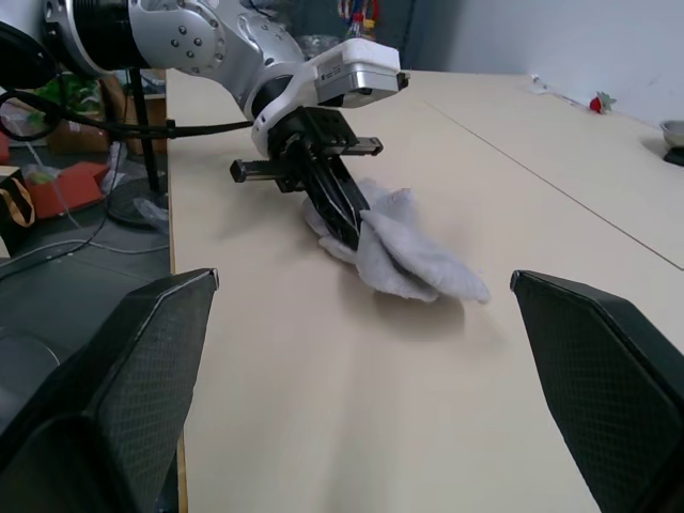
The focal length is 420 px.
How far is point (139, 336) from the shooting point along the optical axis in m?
0.064

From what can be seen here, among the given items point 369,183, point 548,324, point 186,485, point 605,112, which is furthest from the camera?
point 605,112

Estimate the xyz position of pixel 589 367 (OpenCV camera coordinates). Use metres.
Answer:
(0.042, 0.019, 0.072)

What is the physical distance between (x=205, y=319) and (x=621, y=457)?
3.31 inches

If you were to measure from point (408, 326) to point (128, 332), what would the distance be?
7.71 inches

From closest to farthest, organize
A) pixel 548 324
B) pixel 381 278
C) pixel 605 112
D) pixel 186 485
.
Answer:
pixel 548 324 → pixel 186 485 → pixel 381 278 → pixel 605 112

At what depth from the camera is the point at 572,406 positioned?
0.077 m

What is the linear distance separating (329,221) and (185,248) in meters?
0.102

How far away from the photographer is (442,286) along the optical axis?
0.243 metres

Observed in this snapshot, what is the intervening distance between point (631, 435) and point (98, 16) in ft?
1.212

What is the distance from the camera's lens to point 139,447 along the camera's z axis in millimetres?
62

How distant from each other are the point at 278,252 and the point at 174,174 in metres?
0.150

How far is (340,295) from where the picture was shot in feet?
0.861

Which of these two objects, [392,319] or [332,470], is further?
[392,319]

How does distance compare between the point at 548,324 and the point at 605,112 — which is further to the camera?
the point at 605,112

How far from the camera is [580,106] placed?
0.782 meters

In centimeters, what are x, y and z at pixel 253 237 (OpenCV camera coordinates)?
(-6.7, -1.2, 30.7)

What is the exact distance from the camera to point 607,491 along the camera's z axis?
0.067 m

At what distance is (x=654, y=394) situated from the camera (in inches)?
2.27

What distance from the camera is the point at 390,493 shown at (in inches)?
6.71

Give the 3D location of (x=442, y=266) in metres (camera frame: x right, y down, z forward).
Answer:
(0.058, 0.007, 0.248)

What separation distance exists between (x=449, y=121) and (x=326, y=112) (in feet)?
1.179

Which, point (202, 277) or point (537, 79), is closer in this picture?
point (202, 277)
